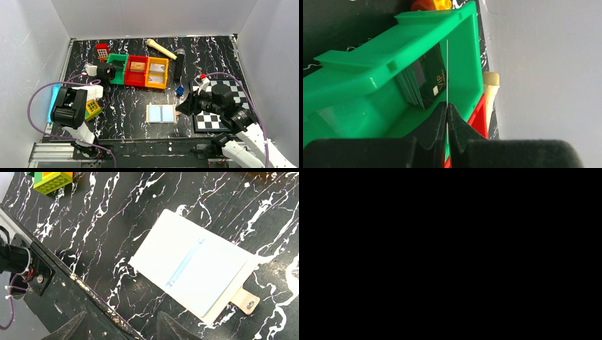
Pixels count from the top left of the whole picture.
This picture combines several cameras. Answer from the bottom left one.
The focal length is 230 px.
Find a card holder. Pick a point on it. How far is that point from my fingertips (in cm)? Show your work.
Where the fingertips would meet: pixel (122, 318), depth ≈ 14.9 cm
Card holder: pixel (194, 270), depth ≈ 31.7 cm
Ahead = object depth − fingertip depth = 31.7 − 14.9 = 16.8 cm
Right of the fingertips ≈ 9.8 cm
Down from the fingertips ≈ -4.3 cm
Distance = √(ahead² + right² + down²) = √(16.8² + 9.8² + (-4.3)²) = 19.9 cm
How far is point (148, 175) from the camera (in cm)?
38.5
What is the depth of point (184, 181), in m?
0.346
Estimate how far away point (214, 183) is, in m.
0.320
